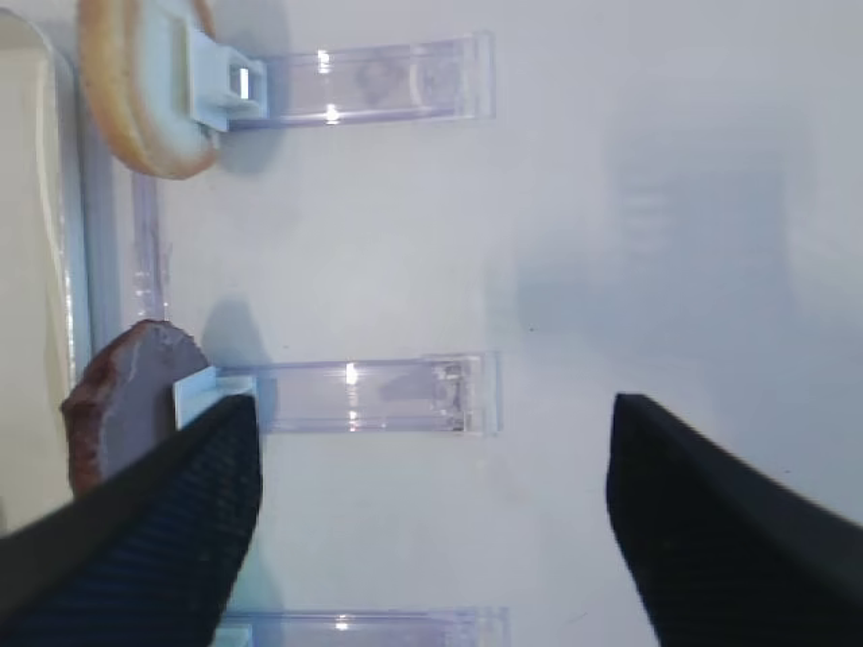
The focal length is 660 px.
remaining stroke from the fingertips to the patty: 12 cm
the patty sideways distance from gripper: 12 cm left
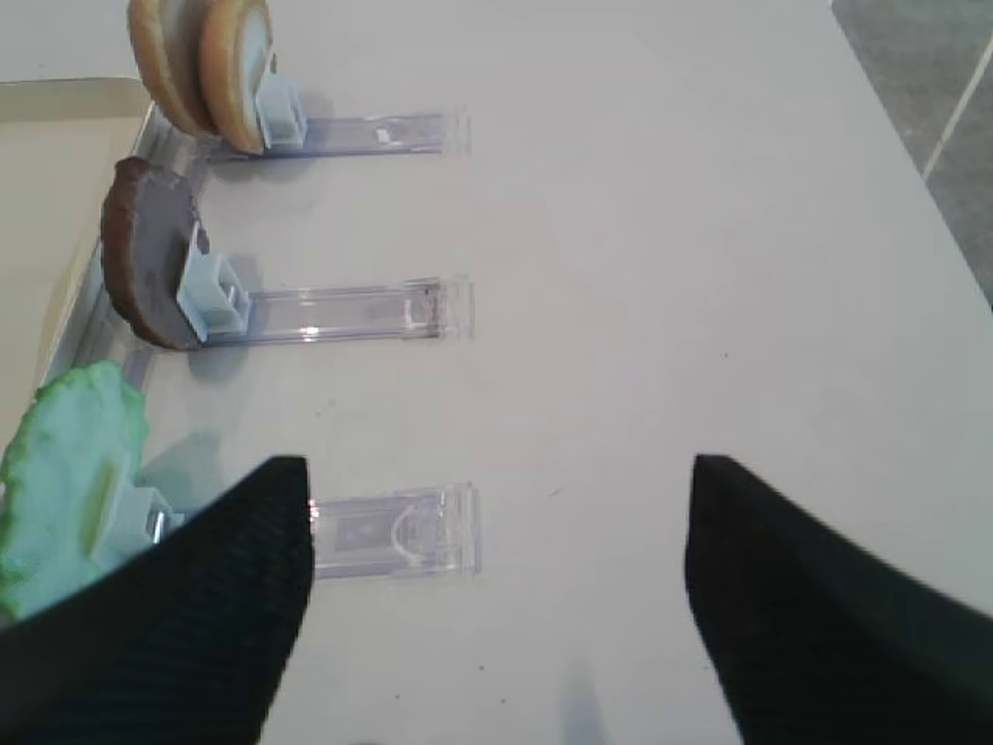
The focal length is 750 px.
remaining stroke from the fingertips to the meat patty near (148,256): 23 cm
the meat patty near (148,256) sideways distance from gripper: 16 cm left
